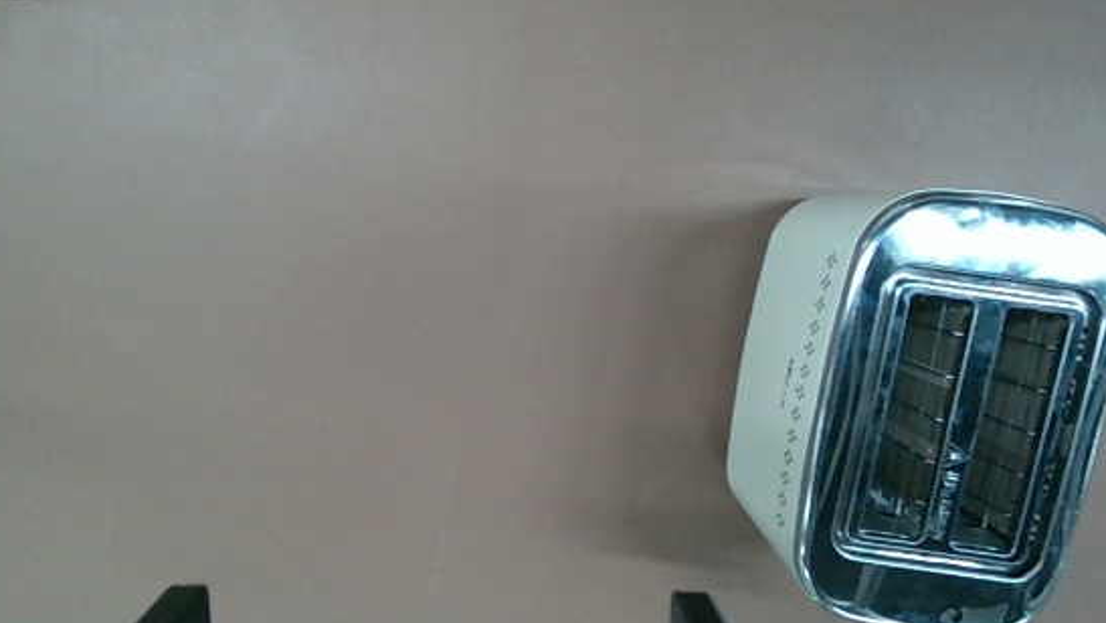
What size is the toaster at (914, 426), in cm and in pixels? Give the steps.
Actual size ≈ 24.6 cm
Endpoints: (871, 621), (967, 192)
Apparent size = √((967 - 871)² + (621 - 192)²) = 440 px
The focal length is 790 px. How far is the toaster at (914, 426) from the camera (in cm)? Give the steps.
Distance = focal length · actual size / apparent size = 790 · 24.6 / 440 = 44.2 cm
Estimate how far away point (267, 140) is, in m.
0.593
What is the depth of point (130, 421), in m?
0.626
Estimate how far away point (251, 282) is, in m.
0.608
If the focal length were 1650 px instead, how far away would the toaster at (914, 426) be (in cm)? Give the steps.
Distance = focal length · actual size / apparent size = 1650 · 24.6 / 440 = 92.2 cm
